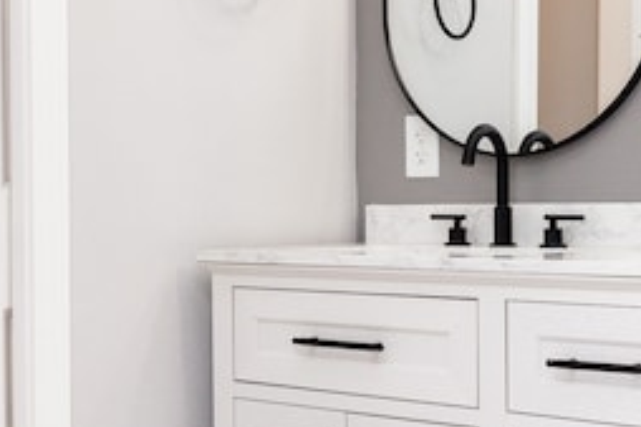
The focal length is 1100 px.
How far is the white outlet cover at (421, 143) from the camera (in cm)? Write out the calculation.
Opposite edges: (419, 117), (419, 178)
Physical span ≈ 12.4 cm
Span in the image = 178 − 117 = 61 px
Depth = focal length × physical span ÷ span in the image = 1100 × 12.4 ÷ 61 = 223.6 cm
